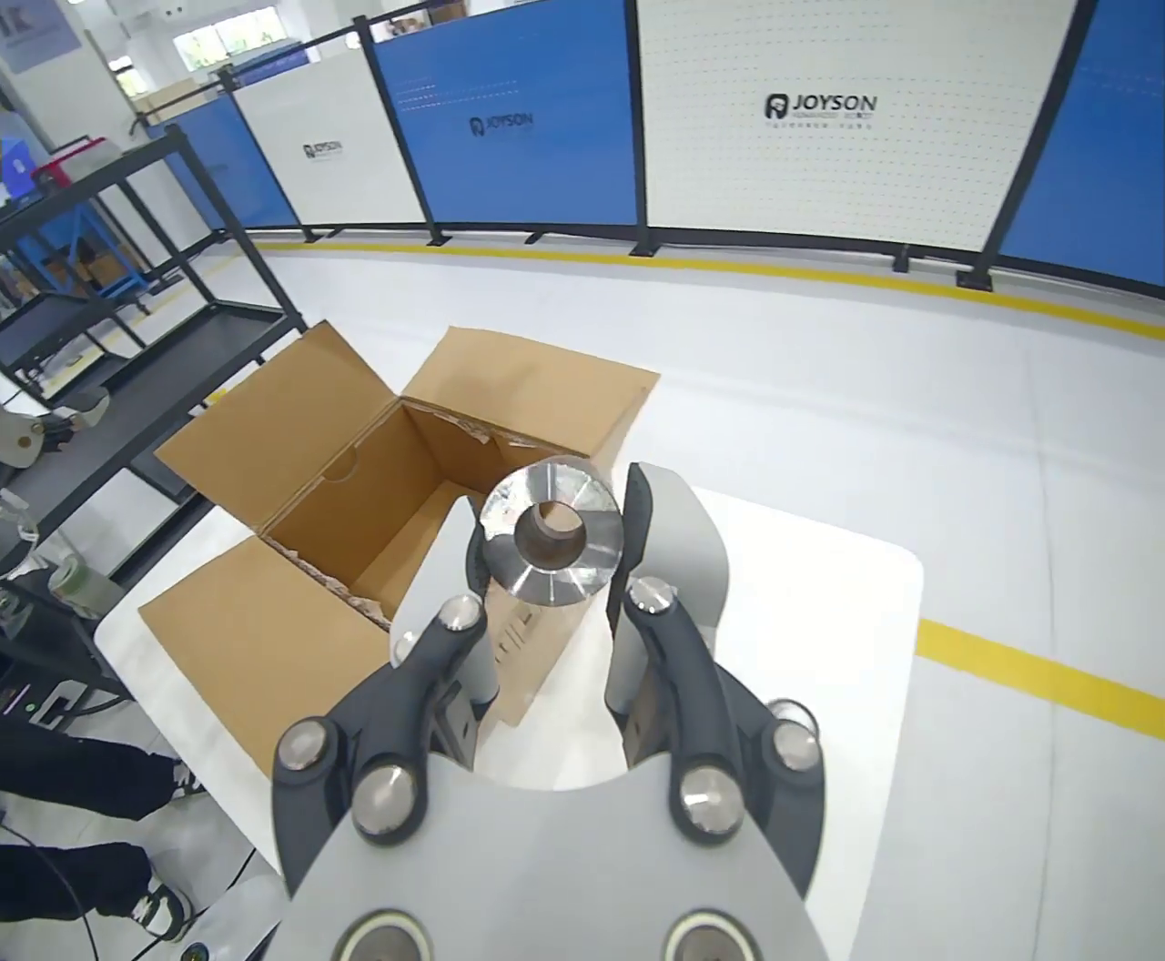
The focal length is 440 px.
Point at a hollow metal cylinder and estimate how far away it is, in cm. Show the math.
Pixel: (523, 515)
Edge pixels: (531, 465), (572, 602)
Apparent span = sqrt((572 - 531)^2 + (602 - 465)^2) = 143 px
Actual span: about 3.6 cm
Depth = focal length * actual span / apparent span = 440 * 3.6 / 143 = 11.1 cm
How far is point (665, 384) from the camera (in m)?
1.653
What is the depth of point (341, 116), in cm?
243.8
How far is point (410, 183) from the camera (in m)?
2.622
